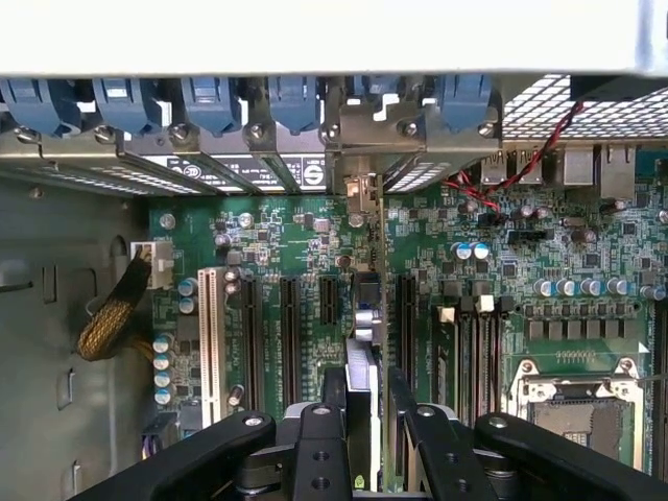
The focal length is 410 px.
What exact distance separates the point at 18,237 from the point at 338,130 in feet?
0.37

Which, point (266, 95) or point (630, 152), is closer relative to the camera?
point (266, 95)

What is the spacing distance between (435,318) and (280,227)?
97mm

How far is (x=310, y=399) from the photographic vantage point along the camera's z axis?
0.730 feet

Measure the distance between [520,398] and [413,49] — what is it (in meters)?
0.20

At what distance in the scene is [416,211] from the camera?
0.22 meters

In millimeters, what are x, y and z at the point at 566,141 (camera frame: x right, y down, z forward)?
(105, -52, 184)

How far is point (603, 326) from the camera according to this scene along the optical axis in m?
0.22

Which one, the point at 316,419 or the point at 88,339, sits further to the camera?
the point at 88,339

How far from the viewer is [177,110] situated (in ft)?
0.35

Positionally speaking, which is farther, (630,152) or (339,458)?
(630,152)

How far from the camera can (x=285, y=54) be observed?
0.218 ft

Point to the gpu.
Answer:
(362,391)

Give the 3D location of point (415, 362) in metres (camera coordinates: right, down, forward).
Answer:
(0.045, 0.058, 0.223)

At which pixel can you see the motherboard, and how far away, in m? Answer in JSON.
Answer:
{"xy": [303, 236], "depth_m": 0.219}

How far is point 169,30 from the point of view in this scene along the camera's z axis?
6.5cm

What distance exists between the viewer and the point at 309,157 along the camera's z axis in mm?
120

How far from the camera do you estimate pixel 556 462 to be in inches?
3.30

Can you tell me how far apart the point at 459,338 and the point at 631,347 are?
9.7 cm
